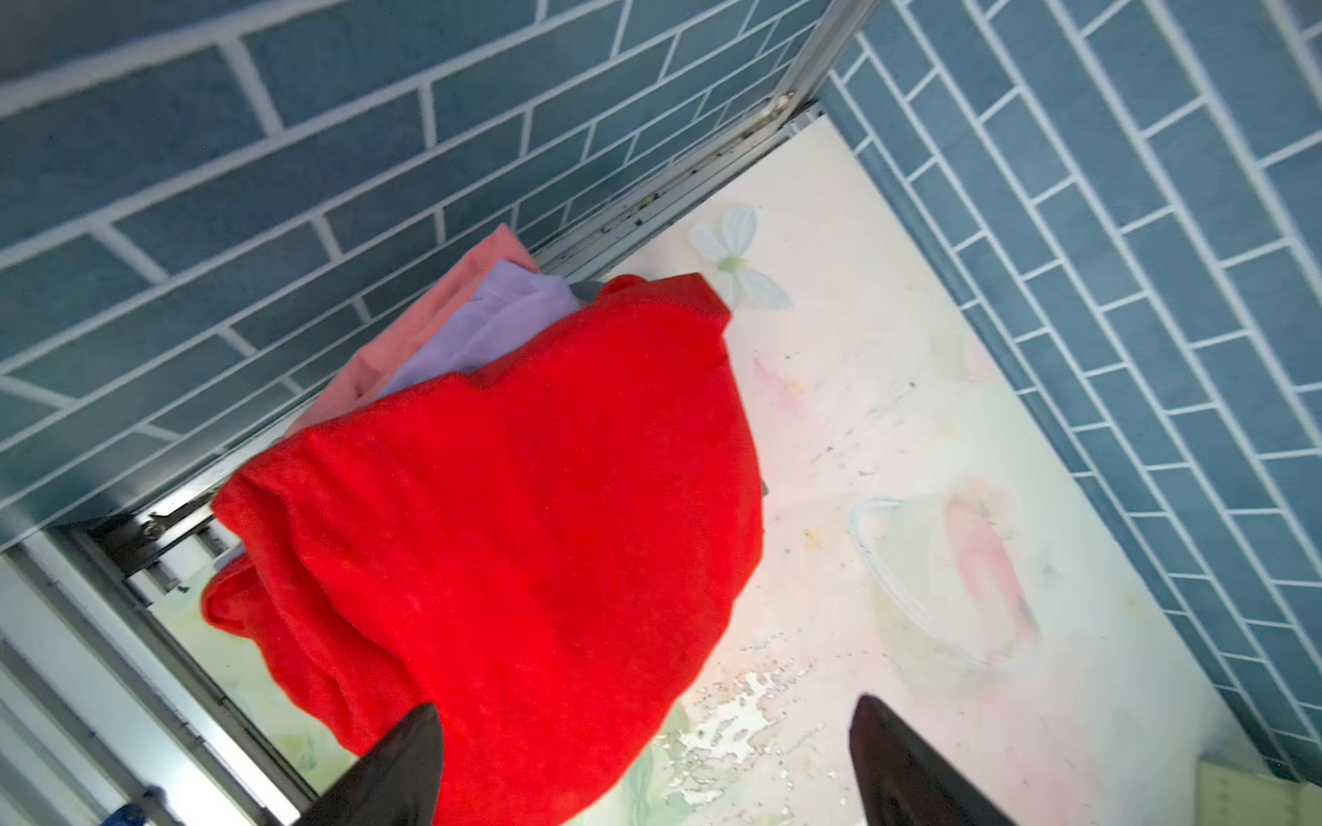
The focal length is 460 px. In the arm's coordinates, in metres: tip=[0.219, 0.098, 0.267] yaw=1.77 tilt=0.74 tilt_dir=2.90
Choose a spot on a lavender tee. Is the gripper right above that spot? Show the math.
Lavender tee: pixel (494, 322)
Spot straight below the gripper: (546, 592)
Offset right in the picture ≈ -0.031 m
Offset up in the picture ≈ 0.130 m
Picture right, in the arm's axes = (cos(yaw), sin(yaw)) = (cos(1.77), sin(1.77)) = (-0.198, 0.980)
Picture up, in the arm's axes = (-sin(yaw), cos(yaw)) = (-0.980, -0.198)
Move = offset right × picture right + offset up × picture up = -0.031 × (-0.198, 0.980) + 0.130 × (-0.980, -0.198) = (-0.121, -0.056) m
Goal = tip + move = (0.219, 0.098) + (-0.121, -0.056) = (0.098, 0.042) m
Length of the move = √((-0.121)² + (-0.056)²) = 0.133 m
Lined up (within 0.02 m)? 0.133 ≥ 0.02, so no
